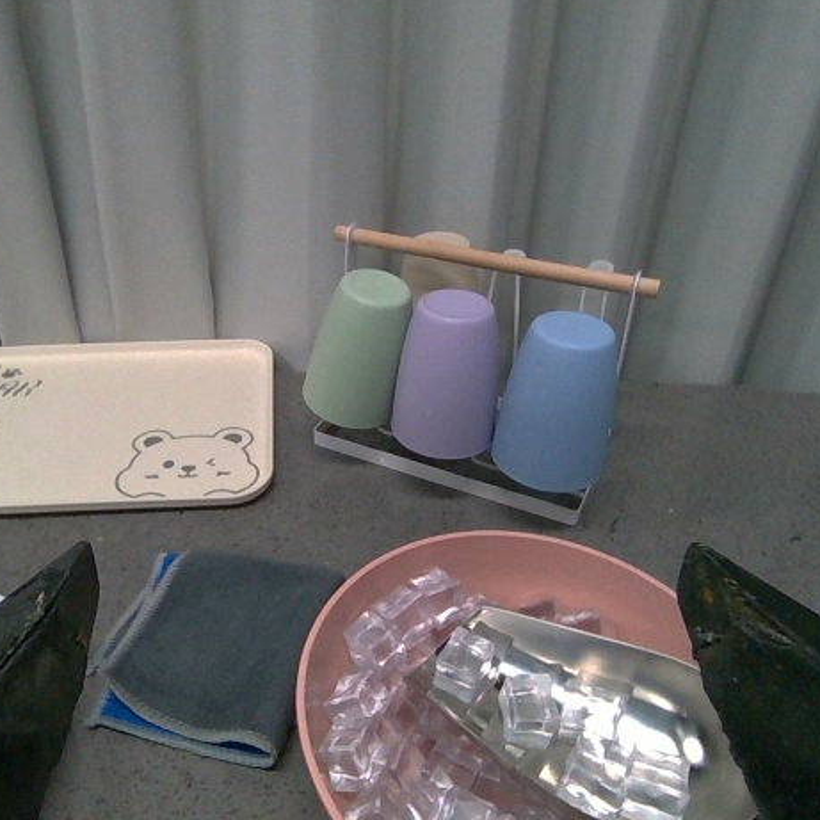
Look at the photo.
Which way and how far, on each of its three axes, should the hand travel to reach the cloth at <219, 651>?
left: 66 mm, down: 268 mm and forward: 212 mm
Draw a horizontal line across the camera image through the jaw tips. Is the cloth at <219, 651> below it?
yes
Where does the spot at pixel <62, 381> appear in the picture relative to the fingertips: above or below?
above
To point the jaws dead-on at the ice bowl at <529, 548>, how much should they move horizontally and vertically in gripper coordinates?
right: 105 mm and down: 187 mm
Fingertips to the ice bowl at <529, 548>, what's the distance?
302 mm
